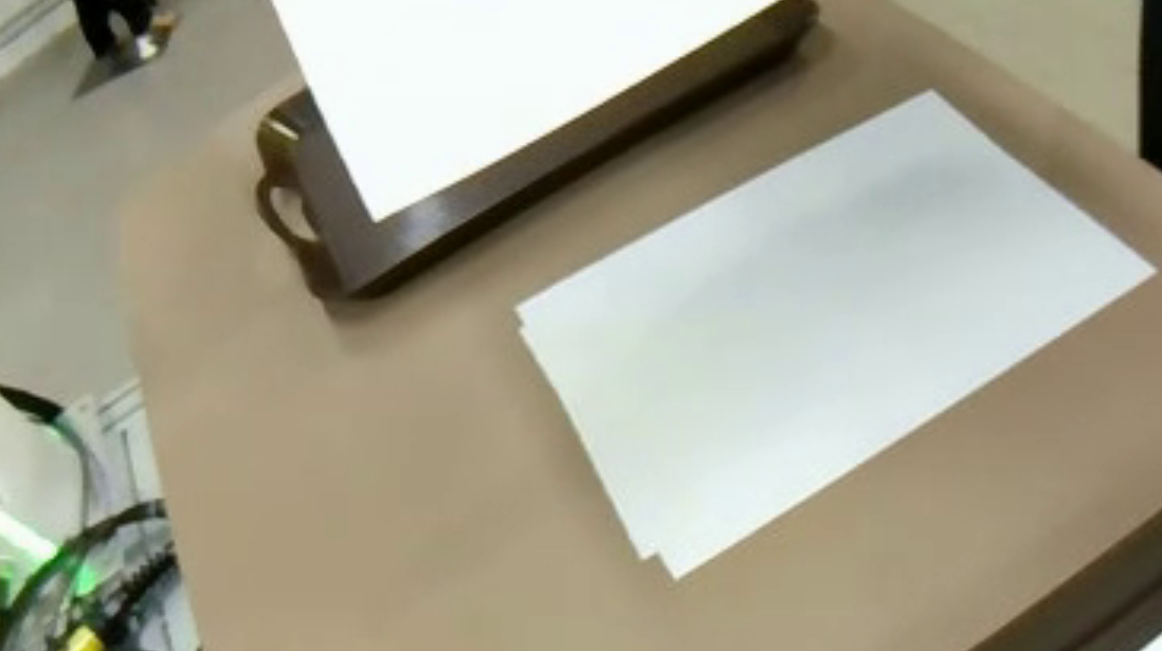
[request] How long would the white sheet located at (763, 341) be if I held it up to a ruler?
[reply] It comes to about 29.8 centimetres.
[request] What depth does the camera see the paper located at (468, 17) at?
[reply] It's roughly 43.0 centimetres from the lens.
